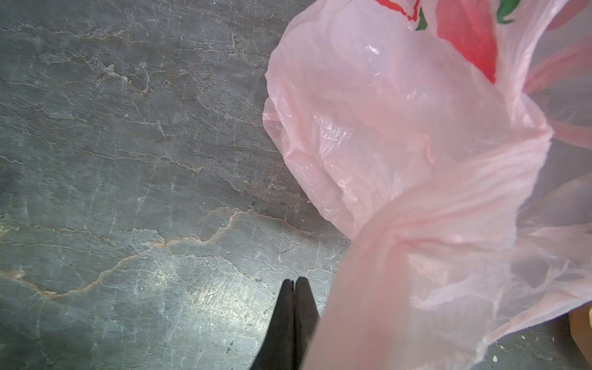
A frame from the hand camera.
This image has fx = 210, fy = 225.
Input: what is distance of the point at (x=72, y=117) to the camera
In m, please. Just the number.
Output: 0.174
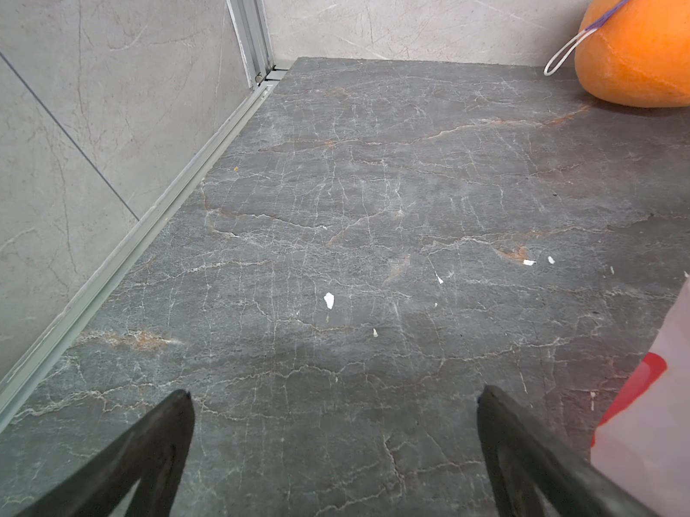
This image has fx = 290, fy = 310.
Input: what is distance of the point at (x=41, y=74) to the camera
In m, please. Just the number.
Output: 0.202
